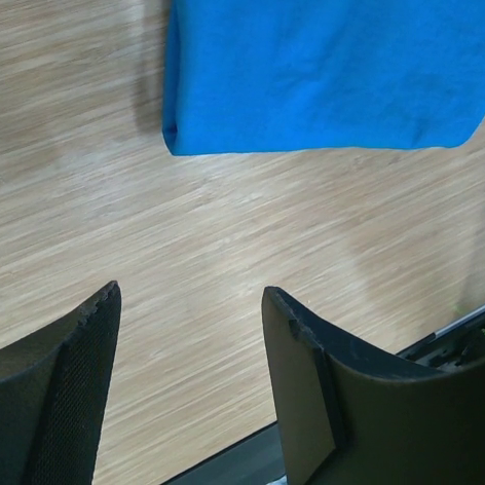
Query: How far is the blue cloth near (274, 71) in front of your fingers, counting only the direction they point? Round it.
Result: 4 inches
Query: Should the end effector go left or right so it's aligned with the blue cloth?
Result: Right
